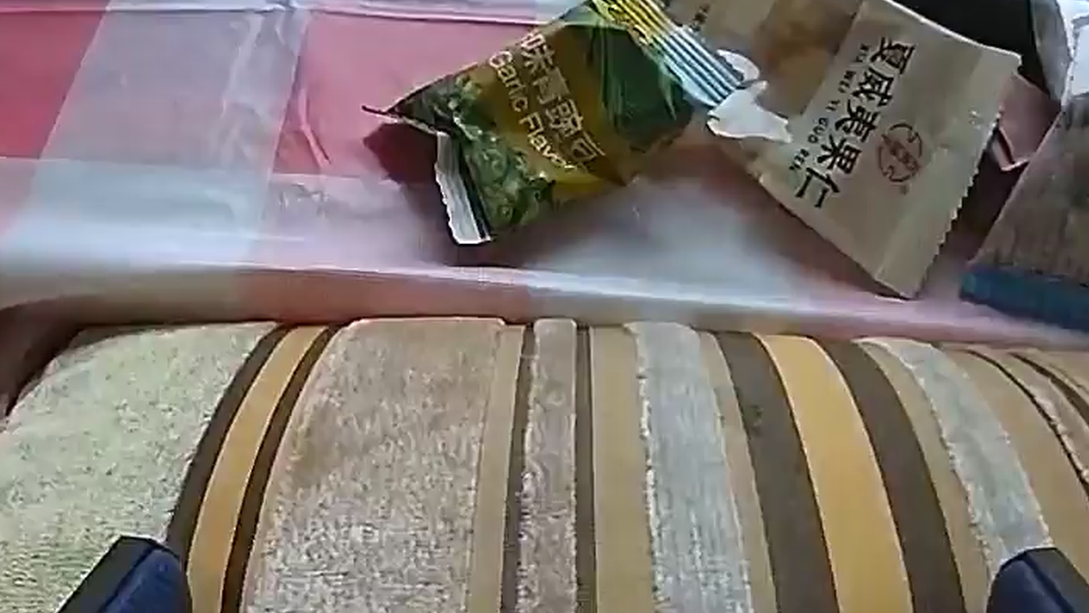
(1) Suppose a coordinate system puts the nut packet near (x=864, y=126) at a lower x than the small snack packet near (x=563, y=112). Toward which image side, right or left, does x increase?
Solution: left
(2) Sweeping your eyes across the image from left to right, which do you reach first, the nut packet near (x=864, y=126) or the small snack packet near (x=563, y=112)?
Solution: the small snack packet
